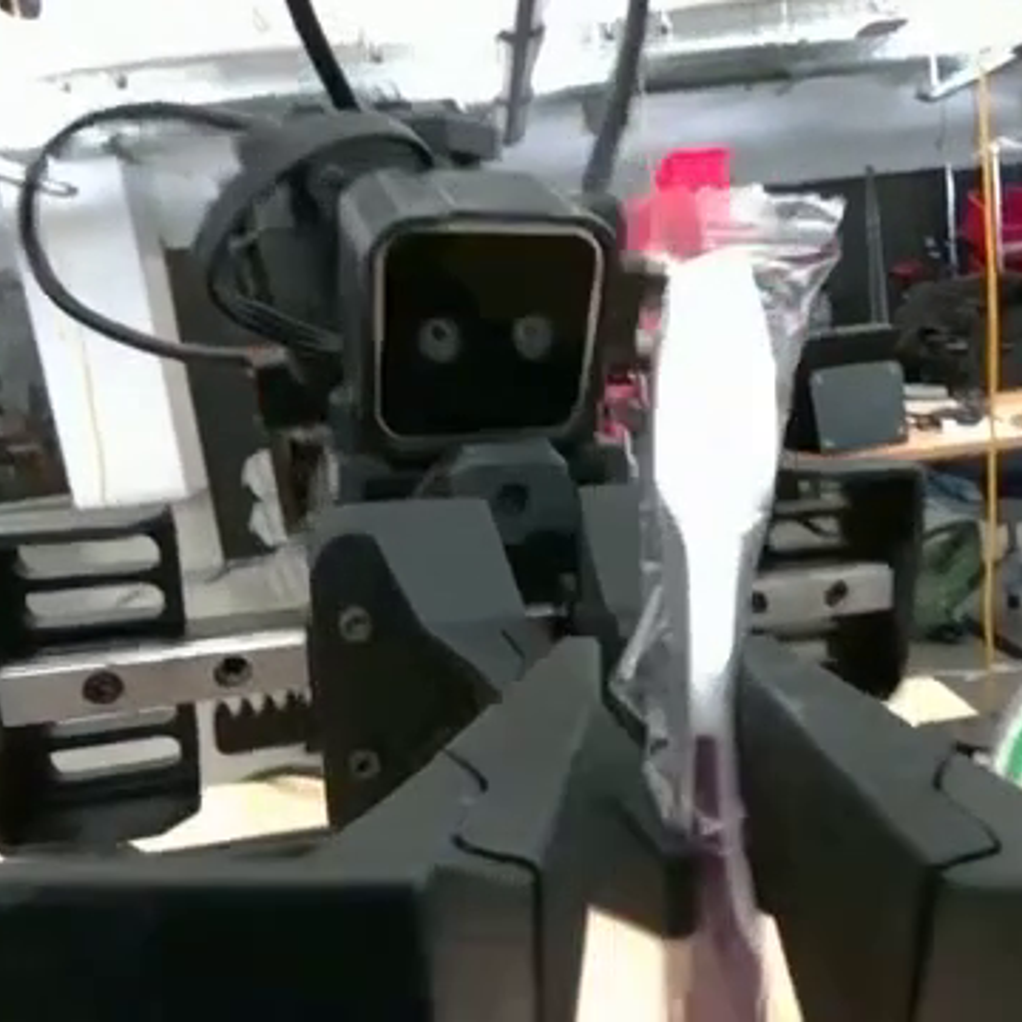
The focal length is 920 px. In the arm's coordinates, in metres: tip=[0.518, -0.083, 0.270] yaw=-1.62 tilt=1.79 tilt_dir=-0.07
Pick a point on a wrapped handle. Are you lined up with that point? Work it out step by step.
Wrapped handle: pixel (691, 640)
Going straight down, the gripper lands at: (663, 669)
Gap right in the image ≈ 0.003 m
Gap up in the image ≈ -0.006 m (as if seen from straight overhead; perspective puts the point's pixel above the landing spot)
Image right, in the arm's axes = (cos(yaw), sin(yaw)) = (cos(-1.62), sin(-1.62)) = (-0.049, -0.999)
Image up, in the arm's axes = (-sin(yaw), cos(yaw)) = (0.999, -0.049)
Move = gap right × image right + gap up × image up = 0.003 × (-0.049, -0.999) + (-0.006) × (0.999, -0.049) = (-0.006, -0.003) m
New position = tip + move = (0.518, -0.083) + (-0.006, -0.003) = (0.512, -0.086) m
Distance to move = √((-0.006)² + (-0.003)²) = 0.007 m
Lined up (within 0.02 m)? 0.007 < 0.02, so yes
